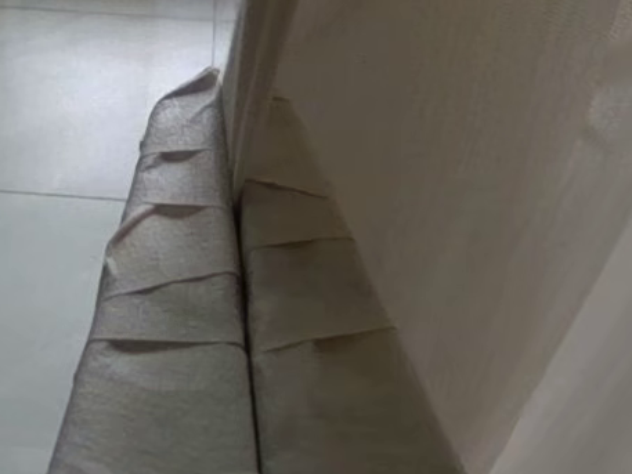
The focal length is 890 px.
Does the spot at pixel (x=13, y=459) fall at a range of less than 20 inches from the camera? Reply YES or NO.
NO
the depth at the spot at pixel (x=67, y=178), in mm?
1390
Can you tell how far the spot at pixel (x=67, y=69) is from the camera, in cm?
153.9
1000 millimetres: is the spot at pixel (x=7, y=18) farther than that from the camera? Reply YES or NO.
YES
